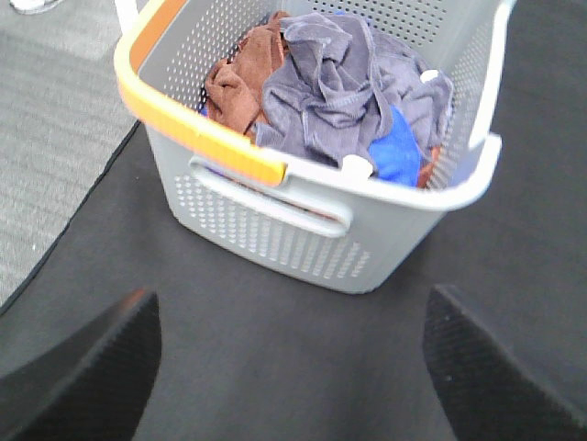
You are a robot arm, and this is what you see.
fingertips to the brown cloth at x=235, y=82: Left: 5.0 centimeters / up: 2.3 centimeters / forward: 35.8 centimeters
TCP advance needed to reach the blue cloth at x=394, y=152: 32.5 centimeters
lateral correction for the blue cloth at x=394, y=152: Right
fingertip approach distance the grey perforated basket at x=331, y=231: 18.7 centimeters
the grey perforated basket at x=331, y=231 left/right of gripper: Right
